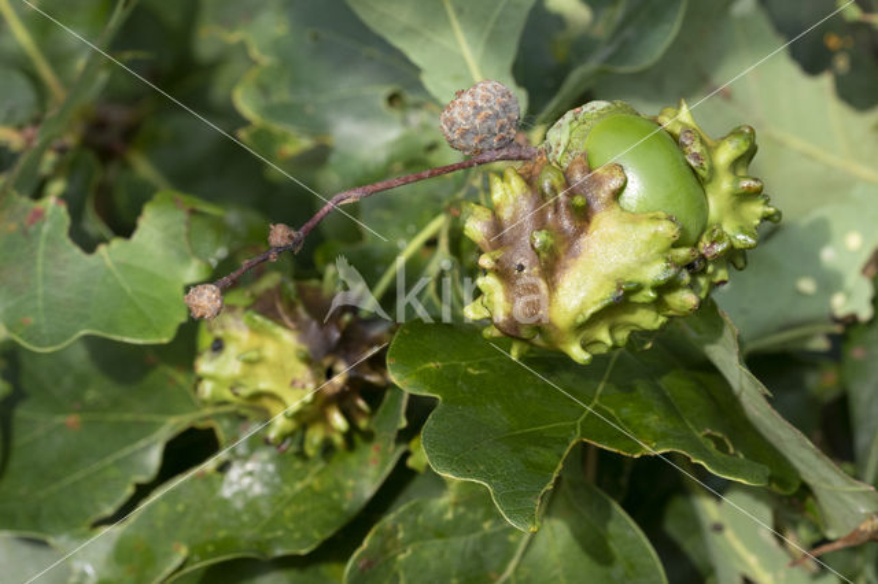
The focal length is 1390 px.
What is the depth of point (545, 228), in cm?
14.0
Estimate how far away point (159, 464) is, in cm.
19.5
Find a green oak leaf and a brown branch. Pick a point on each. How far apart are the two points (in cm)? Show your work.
Green oak leaf: at (548, 421), depth ≈ 15.4 cm
Brown branch: at (373, 189), depth ≈ 14.7 cm
Offset across the image ≈ 3.1 cm
Depth offset = 15.4 - 14.7 = 0.7 cm
Total distance = sqrt(offset across the image^2 + depth offset^2) = sqrt(3.1^2 + 0.7^2) = 3.2 cm
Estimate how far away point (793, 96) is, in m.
0.206
